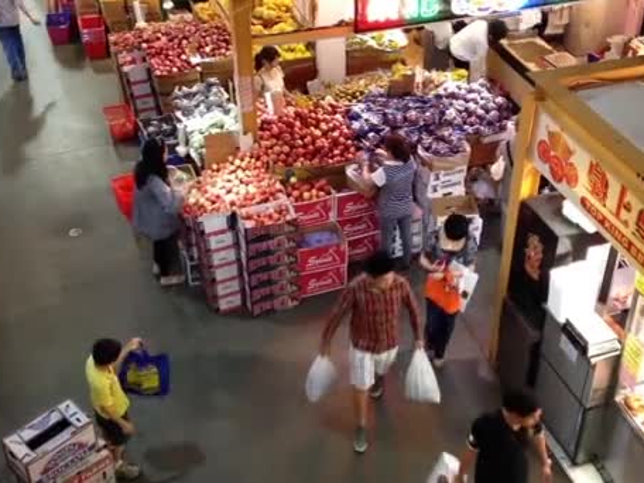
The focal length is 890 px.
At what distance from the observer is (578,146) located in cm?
565

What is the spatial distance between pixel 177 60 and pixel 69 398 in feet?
15.0

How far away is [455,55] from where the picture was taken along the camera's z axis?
34.4 ft

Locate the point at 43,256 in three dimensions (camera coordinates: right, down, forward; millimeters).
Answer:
(-2809, 149, 9080)

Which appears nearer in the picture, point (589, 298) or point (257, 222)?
point (589, 298)

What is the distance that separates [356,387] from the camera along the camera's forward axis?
256 inches

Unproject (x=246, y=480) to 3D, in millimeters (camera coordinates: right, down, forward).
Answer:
(-560, 1774, 6647)

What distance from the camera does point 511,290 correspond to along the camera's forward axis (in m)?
6.87

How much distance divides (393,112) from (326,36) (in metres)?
1.18

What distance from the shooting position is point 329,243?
26.7 ft

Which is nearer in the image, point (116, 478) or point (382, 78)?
point (116, 478)

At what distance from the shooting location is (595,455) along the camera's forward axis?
259 inches

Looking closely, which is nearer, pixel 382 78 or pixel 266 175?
pixel 266 175

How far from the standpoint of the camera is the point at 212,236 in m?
7.76

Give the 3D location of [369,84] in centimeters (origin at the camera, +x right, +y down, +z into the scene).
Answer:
(53, -176, 1000)

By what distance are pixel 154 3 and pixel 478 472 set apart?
29.9 ft

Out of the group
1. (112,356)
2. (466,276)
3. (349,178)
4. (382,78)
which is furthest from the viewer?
(382,78)

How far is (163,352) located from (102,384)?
1.89m

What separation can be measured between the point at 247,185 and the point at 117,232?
2.04 m

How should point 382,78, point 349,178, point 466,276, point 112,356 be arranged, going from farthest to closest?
point 382,78 > point 349,178 > point 466,276 > point 112,356

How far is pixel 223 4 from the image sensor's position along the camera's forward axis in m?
9.16

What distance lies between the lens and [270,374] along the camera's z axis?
24.8ft

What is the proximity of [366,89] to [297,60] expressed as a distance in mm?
981
